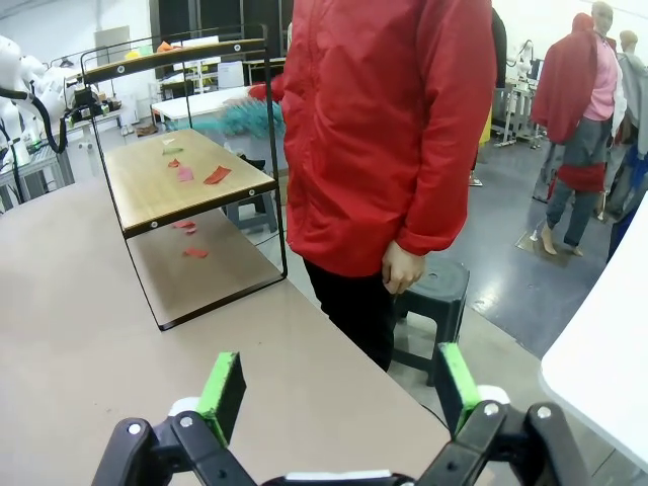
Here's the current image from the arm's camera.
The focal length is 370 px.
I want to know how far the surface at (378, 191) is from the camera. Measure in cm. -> The surface at (378, 191) lies at roughly 59.7 cm from the camera.
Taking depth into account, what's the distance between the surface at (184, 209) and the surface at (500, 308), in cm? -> The surface at (184, 209) and the surface at (500, 308) are 174.5 cm apart.
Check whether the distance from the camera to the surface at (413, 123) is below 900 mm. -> yep
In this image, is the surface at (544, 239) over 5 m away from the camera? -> nope
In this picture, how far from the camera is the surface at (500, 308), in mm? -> Relative to the camera, the surface at (500, 308) sits at a depth of 1737 mm.
